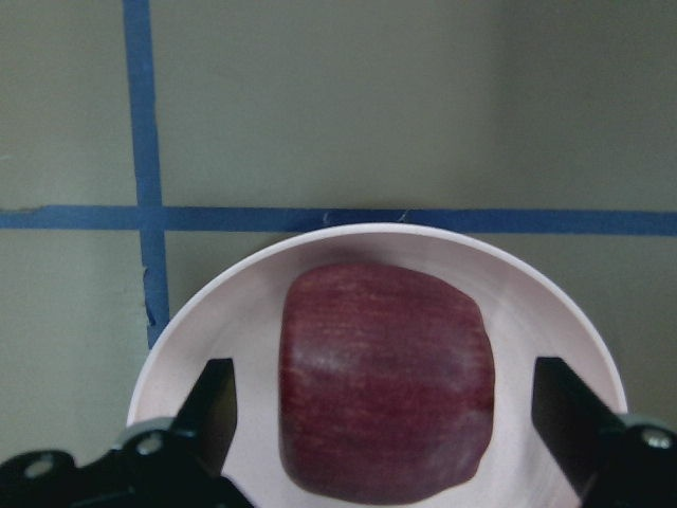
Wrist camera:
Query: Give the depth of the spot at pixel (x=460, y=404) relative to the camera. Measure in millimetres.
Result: 135 millimetres
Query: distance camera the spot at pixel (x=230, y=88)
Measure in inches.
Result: 7.4 inches
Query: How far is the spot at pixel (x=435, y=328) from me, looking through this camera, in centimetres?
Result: 14.3 centimetres
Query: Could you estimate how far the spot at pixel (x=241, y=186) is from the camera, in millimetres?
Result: 196 millimetres
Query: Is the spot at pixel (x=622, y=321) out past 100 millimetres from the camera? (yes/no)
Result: yes
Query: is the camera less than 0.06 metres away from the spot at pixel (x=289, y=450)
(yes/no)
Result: no
